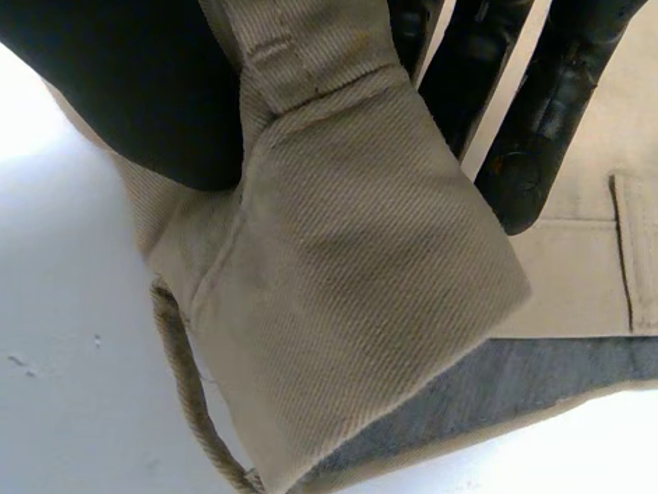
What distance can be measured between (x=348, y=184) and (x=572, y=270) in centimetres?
14.0

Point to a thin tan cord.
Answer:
[182, 376]

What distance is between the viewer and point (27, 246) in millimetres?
132

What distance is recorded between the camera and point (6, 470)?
121mm

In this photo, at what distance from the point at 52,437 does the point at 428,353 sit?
93 millimetres

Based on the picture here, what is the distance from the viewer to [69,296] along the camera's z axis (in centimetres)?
13.3

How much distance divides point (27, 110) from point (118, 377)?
7.1 cm

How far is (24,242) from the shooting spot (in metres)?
0.132

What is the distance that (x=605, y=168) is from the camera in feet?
0.702

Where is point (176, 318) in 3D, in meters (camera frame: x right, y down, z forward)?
(-0.038, 0.018, 0.141)

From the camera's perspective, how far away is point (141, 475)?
0.428 feet

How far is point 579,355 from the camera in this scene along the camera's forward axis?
184 millimetres

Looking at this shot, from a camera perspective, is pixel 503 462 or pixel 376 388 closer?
pixel 376 388

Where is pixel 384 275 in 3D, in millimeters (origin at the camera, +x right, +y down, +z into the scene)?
(8, 4, 81)

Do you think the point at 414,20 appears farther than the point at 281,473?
Yes

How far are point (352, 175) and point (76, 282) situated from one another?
0.086 meters

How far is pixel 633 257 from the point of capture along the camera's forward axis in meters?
0.203

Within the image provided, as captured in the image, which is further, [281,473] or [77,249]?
[77,249]
